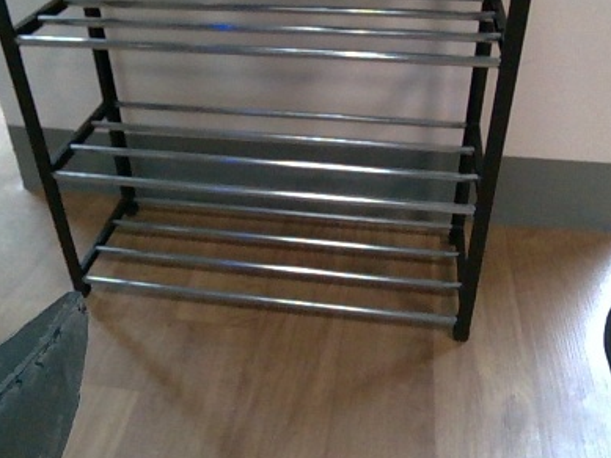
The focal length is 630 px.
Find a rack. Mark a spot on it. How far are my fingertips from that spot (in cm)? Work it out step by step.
Where the fingertips would meet: pixel (344, 314), depth ≈ 10.0 cm
Rack: pixel (363, 225), depth ≈ 94.8 cm
Ahead = object depth - fingertip depth = 94.8 - 10.0 = 84.8 cm
Right of the fingertips ≈ 9.5 cm
Down from the fingertips ≈ 5.5 cm
Straight-line distance = √(ahead² + right² + down²) = √(84.8² + 9.5² + 5.5²) = 85.5 cm
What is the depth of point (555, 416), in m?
0.675
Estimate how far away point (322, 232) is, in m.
0.932
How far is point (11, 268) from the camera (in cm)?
89.2
